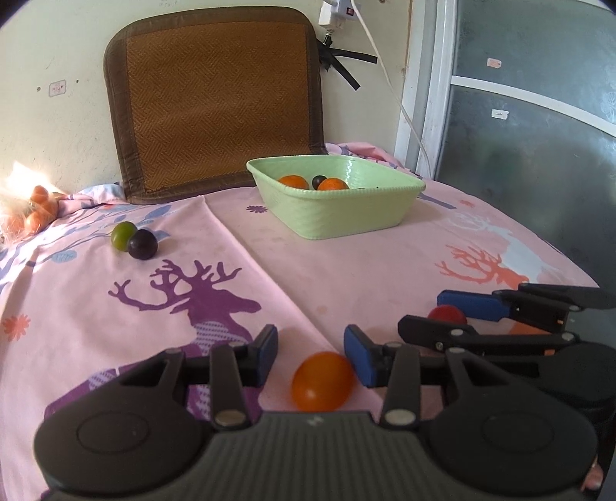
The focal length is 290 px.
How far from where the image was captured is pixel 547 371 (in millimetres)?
82

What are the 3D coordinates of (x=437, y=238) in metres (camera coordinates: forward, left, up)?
(0.308, -0.139, 0.031)

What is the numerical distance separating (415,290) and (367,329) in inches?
2.64

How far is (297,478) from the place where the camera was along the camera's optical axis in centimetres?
4.2

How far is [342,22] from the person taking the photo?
413 mm

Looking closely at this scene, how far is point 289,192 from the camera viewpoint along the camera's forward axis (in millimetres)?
239

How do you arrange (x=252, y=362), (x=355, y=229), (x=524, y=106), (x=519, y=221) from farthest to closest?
(x=519, y=221), (x=524, y=106), (x=355, y=229), (x=252, y=362)

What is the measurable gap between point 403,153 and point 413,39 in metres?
0.320

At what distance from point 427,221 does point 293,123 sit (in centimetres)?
32.1

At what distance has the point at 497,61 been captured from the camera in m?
0.393

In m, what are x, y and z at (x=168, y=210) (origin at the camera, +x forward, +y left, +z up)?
(0.332, 0.191, 0.071)

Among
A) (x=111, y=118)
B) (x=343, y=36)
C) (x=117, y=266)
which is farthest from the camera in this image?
(x=343, y=36)

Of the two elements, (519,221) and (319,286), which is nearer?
(319,286)

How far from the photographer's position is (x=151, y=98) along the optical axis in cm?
34.8

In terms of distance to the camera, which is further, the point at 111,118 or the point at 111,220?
the point at 111,118

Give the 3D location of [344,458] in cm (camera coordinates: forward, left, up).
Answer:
(4.7, -0.6, -3.8)

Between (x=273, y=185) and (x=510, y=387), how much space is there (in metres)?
0.243

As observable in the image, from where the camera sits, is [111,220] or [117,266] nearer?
[117,266]

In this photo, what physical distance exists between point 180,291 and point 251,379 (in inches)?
4.89

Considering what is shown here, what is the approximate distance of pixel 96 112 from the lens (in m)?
0.312

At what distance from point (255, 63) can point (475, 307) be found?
0.493 metres

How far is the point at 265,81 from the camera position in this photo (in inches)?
16.93

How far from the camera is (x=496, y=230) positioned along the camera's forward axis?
14.01 inches
